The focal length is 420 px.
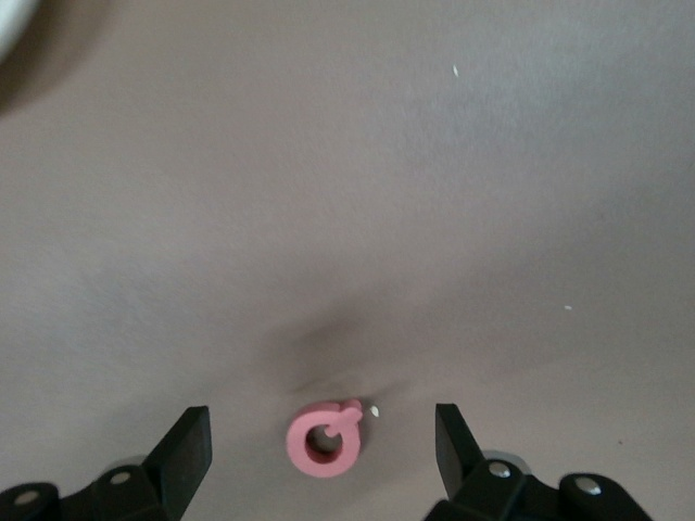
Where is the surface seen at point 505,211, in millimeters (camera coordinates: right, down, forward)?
(67, -22, 180)

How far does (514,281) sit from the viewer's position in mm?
184

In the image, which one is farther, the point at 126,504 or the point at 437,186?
the point at 437,186

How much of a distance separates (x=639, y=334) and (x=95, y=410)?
0.25 metres

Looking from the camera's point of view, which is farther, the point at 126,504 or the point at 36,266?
the point at 36,266

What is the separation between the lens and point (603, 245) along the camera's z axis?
0.598ft

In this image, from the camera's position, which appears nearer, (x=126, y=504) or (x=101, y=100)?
(x=126, y=504)

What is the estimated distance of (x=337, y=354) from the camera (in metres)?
0.19

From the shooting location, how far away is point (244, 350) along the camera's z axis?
187mm

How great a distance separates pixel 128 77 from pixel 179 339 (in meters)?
0.11

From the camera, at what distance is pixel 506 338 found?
0.19m

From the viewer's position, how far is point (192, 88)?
0.17m

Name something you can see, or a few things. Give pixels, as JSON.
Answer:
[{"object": "pink-red ring-shaped letter", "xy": [325, 436]}]

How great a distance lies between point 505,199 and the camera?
0.590 feet

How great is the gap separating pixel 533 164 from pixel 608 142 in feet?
0.11

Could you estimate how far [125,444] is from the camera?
0.628ft

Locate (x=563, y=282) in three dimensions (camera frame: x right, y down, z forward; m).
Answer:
(0.094, 0.009, 0.184)

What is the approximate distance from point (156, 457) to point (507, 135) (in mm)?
173
